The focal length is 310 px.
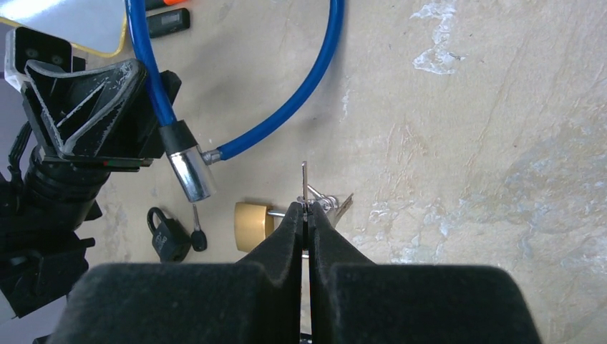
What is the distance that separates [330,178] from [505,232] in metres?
0.151

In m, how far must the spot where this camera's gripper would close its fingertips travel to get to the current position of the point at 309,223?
0.035

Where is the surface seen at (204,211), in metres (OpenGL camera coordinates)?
(-0.138, -0.045, -0.408)

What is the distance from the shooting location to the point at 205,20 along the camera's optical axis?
37.0cm

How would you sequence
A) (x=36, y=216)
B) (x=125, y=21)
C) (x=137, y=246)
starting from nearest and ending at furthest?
(x=36, y=216) → (x=125, y=21) → (x=137, y=246)

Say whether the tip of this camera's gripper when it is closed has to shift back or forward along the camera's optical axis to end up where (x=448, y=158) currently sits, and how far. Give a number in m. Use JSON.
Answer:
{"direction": "forward", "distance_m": 0.094}

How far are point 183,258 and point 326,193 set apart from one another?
0.827 ft

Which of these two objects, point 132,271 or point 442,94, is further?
point 442,94

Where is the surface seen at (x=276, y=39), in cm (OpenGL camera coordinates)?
(-3.4, 14.1, -31.8)

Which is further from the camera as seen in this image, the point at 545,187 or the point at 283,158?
the point at 283,158

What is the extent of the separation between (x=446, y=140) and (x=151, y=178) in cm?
41.1

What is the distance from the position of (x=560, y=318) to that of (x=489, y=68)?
0.184 meters

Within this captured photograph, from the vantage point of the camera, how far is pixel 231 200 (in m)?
0.378

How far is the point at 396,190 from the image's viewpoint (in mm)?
269

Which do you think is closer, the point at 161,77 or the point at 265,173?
the point at 161,77

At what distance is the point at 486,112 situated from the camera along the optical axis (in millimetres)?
227

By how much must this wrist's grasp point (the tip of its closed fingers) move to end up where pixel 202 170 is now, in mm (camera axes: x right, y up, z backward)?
(-77, 20, -79)

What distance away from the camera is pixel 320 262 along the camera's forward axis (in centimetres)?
7.8

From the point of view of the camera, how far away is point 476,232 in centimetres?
23.9

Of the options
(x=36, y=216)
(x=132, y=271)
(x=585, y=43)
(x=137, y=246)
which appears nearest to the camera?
(x=132, y=271)

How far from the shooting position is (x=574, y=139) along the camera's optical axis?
20.2 centimetres

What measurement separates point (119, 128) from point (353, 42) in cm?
20.6

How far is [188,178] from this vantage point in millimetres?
224

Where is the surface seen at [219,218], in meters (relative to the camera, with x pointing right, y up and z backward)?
(-0.114, -0.053, -0.394)

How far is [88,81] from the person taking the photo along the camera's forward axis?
22.6 centimetres

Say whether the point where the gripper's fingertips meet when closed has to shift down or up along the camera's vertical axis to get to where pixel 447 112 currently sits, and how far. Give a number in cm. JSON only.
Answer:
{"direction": "up", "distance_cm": 6.5}

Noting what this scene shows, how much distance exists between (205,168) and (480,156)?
0.677ft
